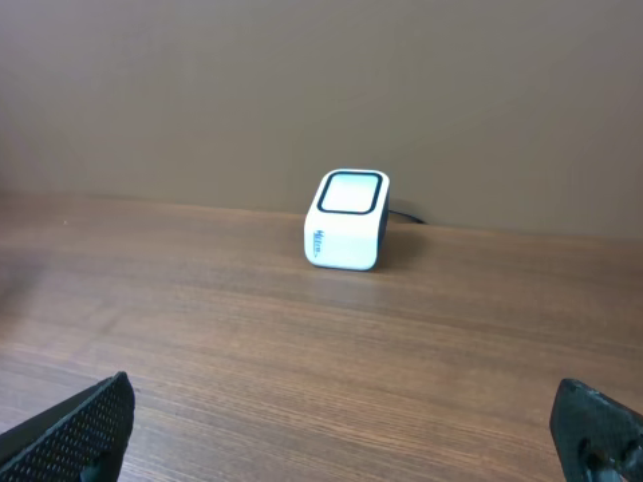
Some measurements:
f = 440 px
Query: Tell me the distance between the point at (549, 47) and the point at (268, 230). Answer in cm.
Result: approx. 43.4 centimetres
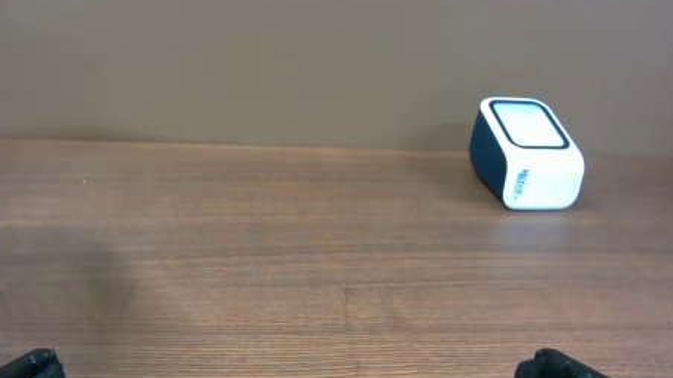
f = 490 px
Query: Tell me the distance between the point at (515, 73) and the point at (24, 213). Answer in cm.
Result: approx. 58.4 centimetres
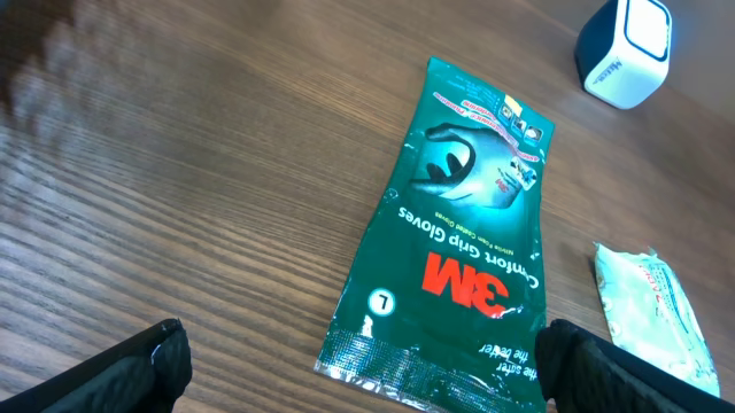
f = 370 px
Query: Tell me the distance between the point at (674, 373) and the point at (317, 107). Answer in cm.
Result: approx. 32.3 centimetres
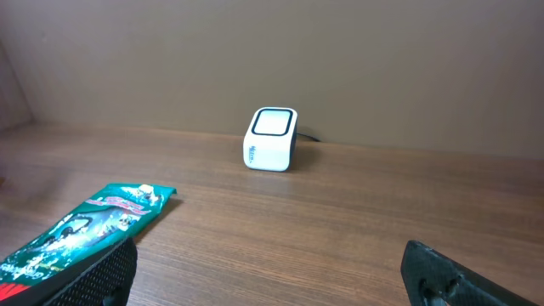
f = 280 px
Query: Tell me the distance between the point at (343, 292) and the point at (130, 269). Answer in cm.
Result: approx. 25.6 centimetres
